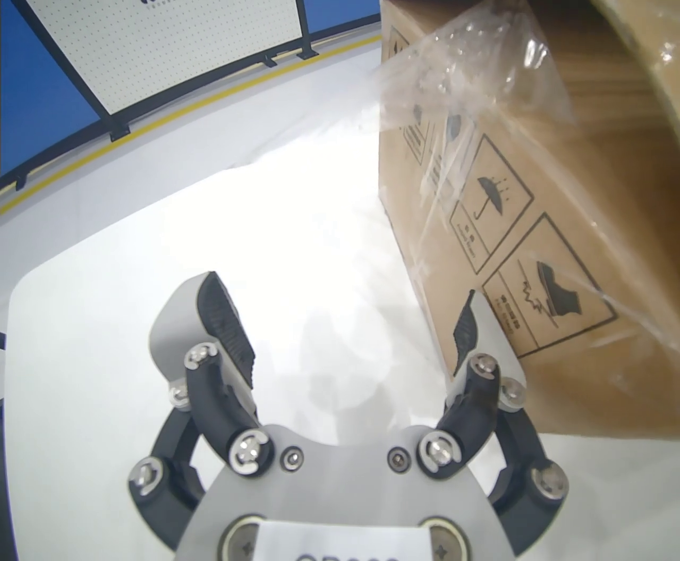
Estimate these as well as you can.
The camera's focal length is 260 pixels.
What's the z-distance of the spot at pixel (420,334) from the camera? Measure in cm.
Along the camera's viewing axis, the spot at pixel (420,334) is 20.7 centimeters out.
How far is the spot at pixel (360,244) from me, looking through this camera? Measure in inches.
The distance from the camera to the spot at pixel (360,244) is 9.9 inches.
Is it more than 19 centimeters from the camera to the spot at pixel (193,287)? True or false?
false
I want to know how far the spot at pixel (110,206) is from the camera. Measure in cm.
The camera is separated from the spot at pixel (110,206) by 127.5 centimeters.
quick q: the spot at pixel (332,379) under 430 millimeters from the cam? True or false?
true
